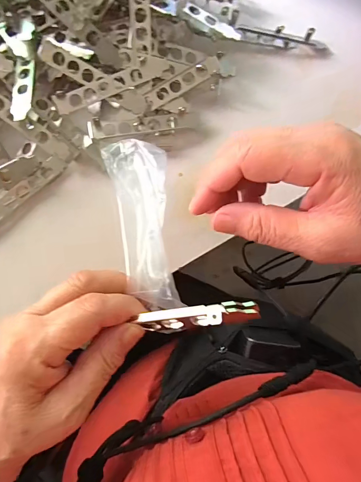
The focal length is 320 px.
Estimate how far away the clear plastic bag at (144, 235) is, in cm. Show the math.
Opposite edges: (130, 138), (166, 309)
Physical size ≈ 13.9 cm
Apparent size = sqrt((166 - 130)^2 + (309 - 138)^2) = 175 px
Distance = focal length * physical size / apparent size = 320 * 13.9 / 175 = 25.4 cm
